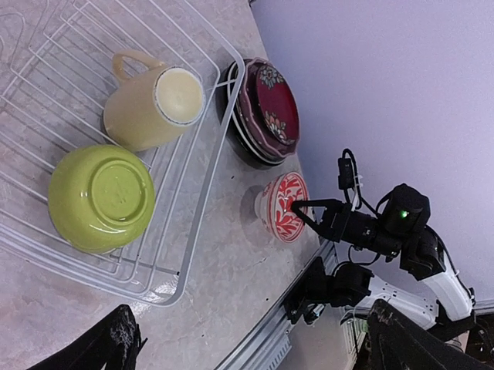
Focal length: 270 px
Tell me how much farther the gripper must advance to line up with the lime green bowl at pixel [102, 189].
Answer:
4.9 inches
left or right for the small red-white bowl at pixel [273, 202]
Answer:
right
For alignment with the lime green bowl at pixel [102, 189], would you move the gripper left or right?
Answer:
left
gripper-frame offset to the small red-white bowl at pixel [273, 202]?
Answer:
right: 1.7 inches, down: 5.1 inches, forward: 12.6 inches
